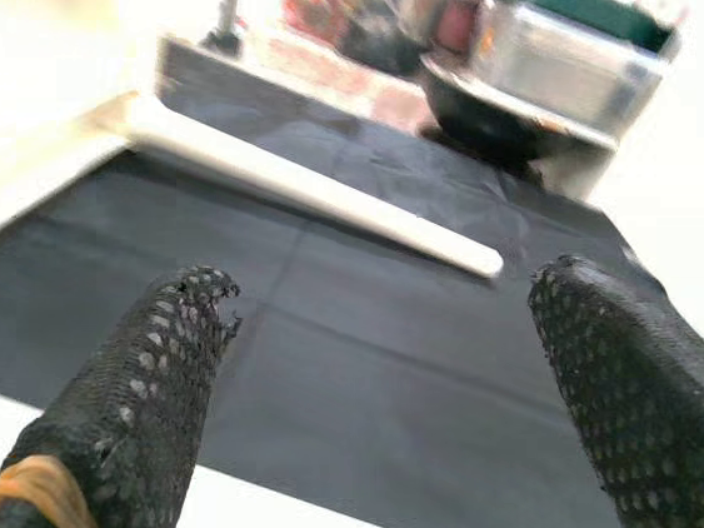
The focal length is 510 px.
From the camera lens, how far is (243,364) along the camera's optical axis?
0.958 ft

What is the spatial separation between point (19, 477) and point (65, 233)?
323 mm

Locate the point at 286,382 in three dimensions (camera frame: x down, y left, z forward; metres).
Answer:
(0.069, 0.038, 0.293)

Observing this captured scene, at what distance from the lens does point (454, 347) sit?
1.248 feet

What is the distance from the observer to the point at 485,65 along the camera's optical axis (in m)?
0.934

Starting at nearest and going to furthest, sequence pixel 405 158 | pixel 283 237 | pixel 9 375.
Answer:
pixel 9 375 < pixel 283 237 < pixel 405 158

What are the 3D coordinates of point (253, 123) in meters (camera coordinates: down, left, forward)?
(-0.177, 0.124, 0.635)

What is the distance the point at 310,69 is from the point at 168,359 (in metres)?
1.254

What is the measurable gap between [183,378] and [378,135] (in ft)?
2.427

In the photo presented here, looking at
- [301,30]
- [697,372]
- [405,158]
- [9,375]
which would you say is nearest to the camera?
[697,372]

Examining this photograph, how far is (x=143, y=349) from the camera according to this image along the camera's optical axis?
0.067 metres

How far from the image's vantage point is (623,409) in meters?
0.073

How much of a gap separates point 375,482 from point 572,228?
57.5 cm

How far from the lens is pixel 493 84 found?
0.898m

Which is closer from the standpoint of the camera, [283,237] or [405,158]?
[283,237]

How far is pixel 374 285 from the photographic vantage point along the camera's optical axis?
0.416 meters

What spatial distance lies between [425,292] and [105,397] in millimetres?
387

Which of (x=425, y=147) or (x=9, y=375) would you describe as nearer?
(x=9, y=375)

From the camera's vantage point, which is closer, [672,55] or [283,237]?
[283,237]

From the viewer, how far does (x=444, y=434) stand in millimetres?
300

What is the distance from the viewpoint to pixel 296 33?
1.225 meters

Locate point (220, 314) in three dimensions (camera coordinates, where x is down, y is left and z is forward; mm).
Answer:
(9, 25, 94)
